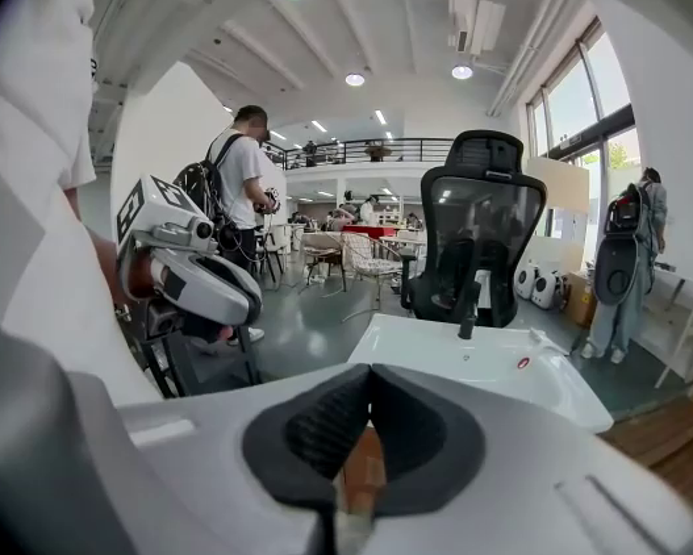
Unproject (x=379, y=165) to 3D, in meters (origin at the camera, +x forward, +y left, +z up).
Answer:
(5.780, -0.998, 3.625)

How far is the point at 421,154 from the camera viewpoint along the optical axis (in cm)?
523.0

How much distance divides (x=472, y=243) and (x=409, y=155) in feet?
20.501

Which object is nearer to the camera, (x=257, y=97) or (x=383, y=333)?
(x=383, y=333)

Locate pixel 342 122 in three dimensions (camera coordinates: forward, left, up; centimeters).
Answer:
(545.2, 24.5, 499.7)

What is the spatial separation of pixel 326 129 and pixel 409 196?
3.660 m

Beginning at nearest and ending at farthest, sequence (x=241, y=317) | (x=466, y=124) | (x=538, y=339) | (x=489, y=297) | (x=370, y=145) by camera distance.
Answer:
(x=241, y=317) → (x=538, y=339) → (x=489, y=297) → (x=466, y=124) → (x=370, y=145)

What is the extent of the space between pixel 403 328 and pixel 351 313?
1.307m

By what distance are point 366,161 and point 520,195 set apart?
650.5 cm

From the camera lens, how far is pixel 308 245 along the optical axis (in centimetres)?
229.1

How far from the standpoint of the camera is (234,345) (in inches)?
39.11

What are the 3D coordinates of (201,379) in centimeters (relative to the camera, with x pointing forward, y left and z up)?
(75.7, 65.6, -45.7)

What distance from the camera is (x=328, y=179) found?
6.542 metres

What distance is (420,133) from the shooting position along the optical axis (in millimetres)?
4974

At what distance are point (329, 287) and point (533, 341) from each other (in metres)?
2.271

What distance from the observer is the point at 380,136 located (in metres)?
5.702

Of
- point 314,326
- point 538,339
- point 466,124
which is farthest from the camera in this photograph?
point 466,124

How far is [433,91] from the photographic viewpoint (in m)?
3.977

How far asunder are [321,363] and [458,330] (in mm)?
930

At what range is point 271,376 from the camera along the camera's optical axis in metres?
1.101

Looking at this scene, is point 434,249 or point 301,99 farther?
point 301,99

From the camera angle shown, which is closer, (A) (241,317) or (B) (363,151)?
(A) (241,317)

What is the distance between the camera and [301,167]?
664.7 centimetres
